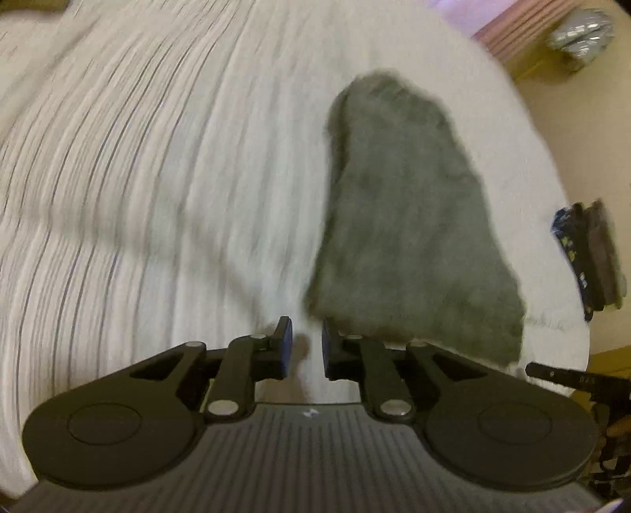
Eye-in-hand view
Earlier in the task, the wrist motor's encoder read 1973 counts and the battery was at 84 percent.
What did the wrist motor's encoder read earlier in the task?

The wrist motor's encoder read 1973 counts.

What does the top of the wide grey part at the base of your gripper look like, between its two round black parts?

It has a ribbed texture of fine parallel ridges.

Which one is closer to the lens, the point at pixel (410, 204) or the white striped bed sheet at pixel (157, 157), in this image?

the white striped bed sheet

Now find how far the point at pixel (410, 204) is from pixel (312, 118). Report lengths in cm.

13.6 cm

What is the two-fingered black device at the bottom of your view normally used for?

Gripping and picking up objects

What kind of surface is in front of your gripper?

A cloth-covered surface, like a bed

